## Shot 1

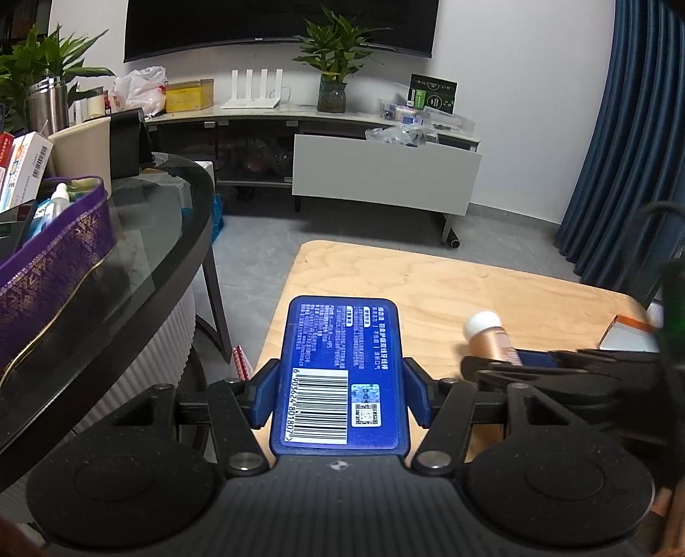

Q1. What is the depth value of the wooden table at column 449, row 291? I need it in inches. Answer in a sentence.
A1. That's 13.9in.

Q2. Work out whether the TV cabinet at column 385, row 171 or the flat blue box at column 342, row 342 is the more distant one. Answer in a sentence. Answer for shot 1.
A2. The TV cabinet is further away.

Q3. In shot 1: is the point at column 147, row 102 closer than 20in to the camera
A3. No

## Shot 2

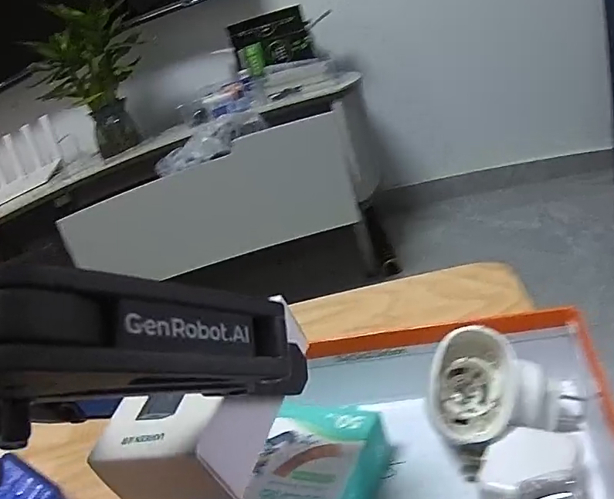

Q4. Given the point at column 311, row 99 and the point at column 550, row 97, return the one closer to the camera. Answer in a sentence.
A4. The point at column 311, row 99 is the nearer one.

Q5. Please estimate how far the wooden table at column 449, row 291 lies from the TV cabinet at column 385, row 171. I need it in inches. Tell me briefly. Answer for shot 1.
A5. About 28.9in.

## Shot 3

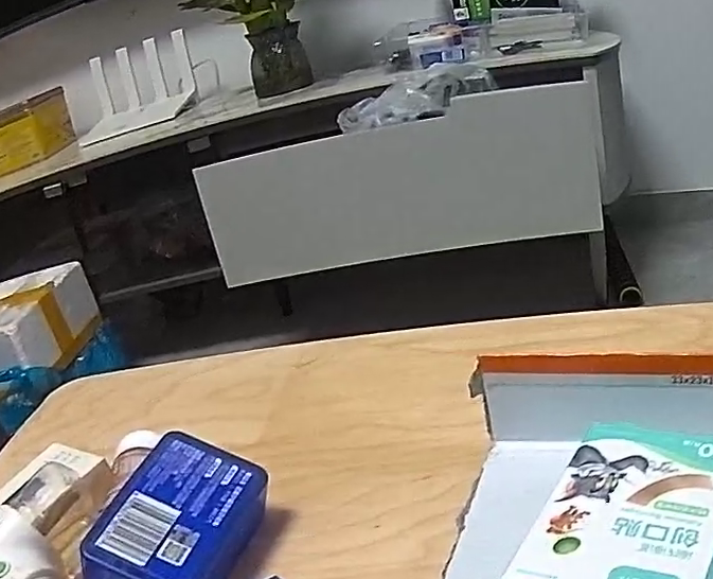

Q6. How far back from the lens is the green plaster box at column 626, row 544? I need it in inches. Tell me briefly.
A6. About 10.0in from the camera.

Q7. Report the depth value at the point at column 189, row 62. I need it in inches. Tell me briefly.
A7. Somewhere near 61.3in.

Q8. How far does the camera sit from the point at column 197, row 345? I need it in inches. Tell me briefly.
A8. 61.9in or so.

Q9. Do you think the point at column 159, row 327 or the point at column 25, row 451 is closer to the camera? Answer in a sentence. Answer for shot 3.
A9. The nearer one is the point at column 25, row 451.

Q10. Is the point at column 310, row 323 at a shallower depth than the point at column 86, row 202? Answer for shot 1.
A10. Yes

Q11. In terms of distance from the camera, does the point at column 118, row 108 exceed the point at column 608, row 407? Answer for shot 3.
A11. Yes

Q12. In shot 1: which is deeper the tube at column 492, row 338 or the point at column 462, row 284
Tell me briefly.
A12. Farther: the point at column 462, row 284

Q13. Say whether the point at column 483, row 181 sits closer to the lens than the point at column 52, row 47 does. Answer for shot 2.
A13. No

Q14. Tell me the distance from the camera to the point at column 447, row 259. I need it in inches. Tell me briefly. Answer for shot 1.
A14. Maybe 16.0in.

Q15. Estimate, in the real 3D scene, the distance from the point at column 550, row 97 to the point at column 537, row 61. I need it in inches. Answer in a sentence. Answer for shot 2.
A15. The distance is about 4.6in.

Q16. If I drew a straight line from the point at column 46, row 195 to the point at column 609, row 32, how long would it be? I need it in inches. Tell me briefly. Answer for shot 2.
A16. Just about 55.8in.

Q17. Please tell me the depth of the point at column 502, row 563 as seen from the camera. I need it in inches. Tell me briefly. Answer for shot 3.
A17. Maybe 12.1in.

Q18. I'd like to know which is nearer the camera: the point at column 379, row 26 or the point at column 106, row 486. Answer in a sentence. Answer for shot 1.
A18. The point at column 106, row 486 is nearer.

